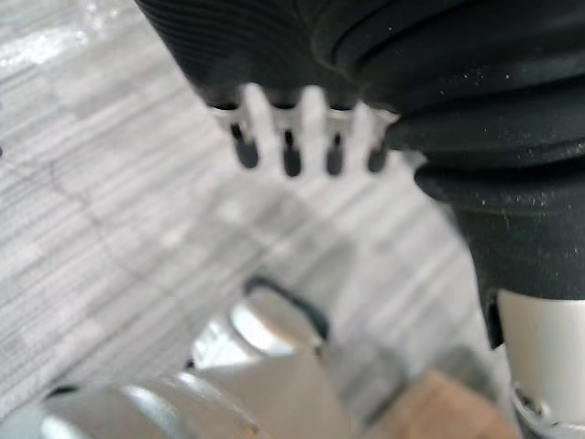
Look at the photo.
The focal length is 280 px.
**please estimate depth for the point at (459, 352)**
58.6cm, roughly.

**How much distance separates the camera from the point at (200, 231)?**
53.8cm.

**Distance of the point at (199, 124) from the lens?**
56.7cm, roughly.

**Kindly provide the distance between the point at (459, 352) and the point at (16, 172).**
About 93.2cm.

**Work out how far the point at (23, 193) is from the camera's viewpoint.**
The depth is 50.4cm.

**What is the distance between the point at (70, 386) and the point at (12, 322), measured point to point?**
Roughly 14.4cm in a straight line.

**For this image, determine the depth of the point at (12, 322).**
Its depth is about 47.2cm.

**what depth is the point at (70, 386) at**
Approximately 47.1cm.

